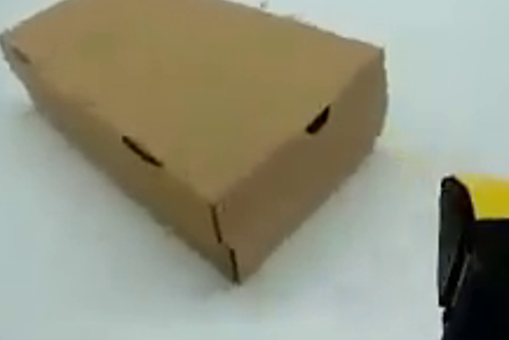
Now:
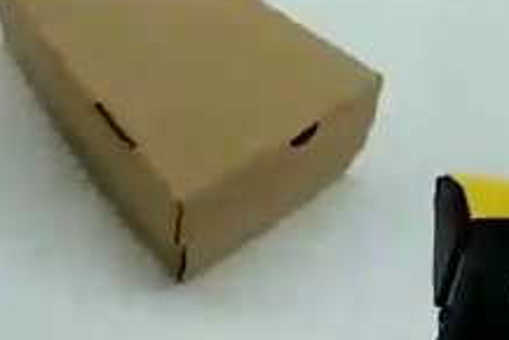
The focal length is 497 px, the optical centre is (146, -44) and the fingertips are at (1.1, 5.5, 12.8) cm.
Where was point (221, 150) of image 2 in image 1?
[242, 150]
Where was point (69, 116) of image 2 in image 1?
[105, 155]
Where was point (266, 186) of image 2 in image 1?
[292, 174]
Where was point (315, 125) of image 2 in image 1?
[326, 109]
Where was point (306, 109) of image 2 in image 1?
[315, 96]
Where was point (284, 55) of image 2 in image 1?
[288, 52]
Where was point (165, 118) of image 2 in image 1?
[187, 134]
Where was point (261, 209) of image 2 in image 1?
[294, 197]
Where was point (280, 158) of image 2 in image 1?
[299, 146]
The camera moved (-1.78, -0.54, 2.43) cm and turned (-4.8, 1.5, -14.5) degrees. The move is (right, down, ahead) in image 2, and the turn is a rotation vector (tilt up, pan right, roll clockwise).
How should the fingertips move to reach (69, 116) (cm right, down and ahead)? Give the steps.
In image 1: (105, 155)
Lens distortion: too large to triangulate
Estimated depth ≈ 31.4 cm
Right of the camera ≈ -5.1 cm
Down from the camera ≈ 10.6 cm
Offset = (right, down, depth) - fingertips = (-5.1, 10.6, 31.4) - (1.1, 5.5, 12.8) = (-6.2, 5.1, 18.6) cm
Is that point where the fingertips would close? no
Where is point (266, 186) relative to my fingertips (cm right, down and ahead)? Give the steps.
In image 1: (292, 174)
Lens distortion: large, but it has little effect on this depth
Corrected for the turn = (292, 174) rotated by (4.8, -1.5, 14.5) degrees = (222, 152)
Disparity in x = 222 - 266 = -44 px
Pixels from centre = 222 - 146 = 76 px
Depth = (focal length * move right - pixels from centre * move ahead) / disparity = (497 * (-1.78) - 76 * 2.43) / (-44) = (-884.66 - 184.68) / (-44) = -1069.34 / (-44) = 24.3 cm
Right of the camera ≈ 6.5 cm
Down from the camera ≈ 12.5 cm
Offset = (right, down, depth) - fingertips = (6.5, 12.5, 24.3) - (1.1, 5.5, 12.8) = (5.4, 7.0, 11.5) cm
Is that point where the fingertips would close? no
